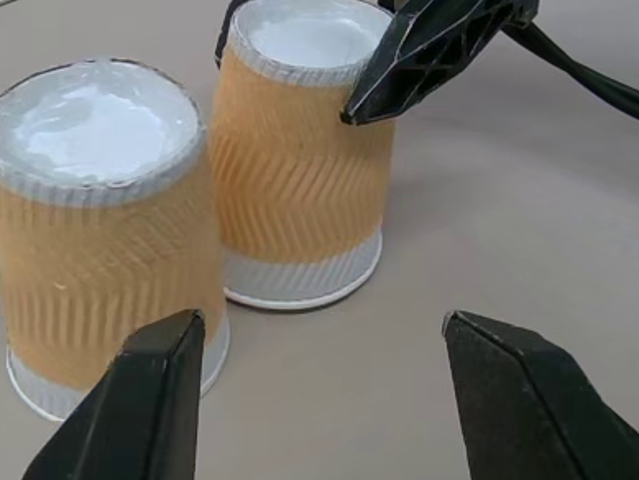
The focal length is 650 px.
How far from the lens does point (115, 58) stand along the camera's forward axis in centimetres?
32.8

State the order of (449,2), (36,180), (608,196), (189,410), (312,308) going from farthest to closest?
(608,196) > (312,308) > (449,2) > (36,180) > (189,410)

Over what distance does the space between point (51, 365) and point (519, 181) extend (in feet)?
0.712

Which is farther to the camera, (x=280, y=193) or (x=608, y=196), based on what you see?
(x=608, y=196)

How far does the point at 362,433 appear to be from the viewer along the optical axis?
0.198m

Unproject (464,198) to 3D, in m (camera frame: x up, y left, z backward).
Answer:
(0.018, -0.062, -0.288)

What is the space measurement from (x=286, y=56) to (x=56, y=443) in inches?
5.46

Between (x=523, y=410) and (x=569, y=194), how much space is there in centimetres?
24.4

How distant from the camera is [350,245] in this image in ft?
0.740

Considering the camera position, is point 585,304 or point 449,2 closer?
point 449,2

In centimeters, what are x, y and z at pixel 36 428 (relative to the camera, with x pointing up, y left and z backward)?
(-5.6, 8.3, -18.4)

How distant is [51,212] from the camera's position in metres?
0.143

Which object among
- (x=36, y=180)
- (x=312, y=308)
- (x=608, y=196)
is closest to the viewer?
(x=36, y=180)

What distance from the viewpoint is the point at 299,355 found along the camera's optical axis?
217mm

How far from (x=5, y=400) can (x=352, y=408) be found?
0.351ft

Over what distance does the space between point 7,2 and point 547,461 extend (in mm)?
385

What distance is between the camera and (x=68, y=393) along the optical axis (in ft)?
0.581

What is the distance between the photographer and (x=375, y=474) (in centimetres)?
18.8

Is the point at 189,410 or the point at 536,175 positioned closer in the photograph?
the point at 189,410

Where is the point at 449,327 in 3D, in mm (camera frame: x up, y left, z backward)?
(-14, -20, -104)

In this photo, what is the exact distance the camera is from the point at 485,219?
0.280 metres

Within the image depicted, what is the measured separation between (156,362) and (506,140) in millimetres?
276

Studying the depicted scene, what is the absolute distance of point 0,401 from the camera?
18.8 centimetres
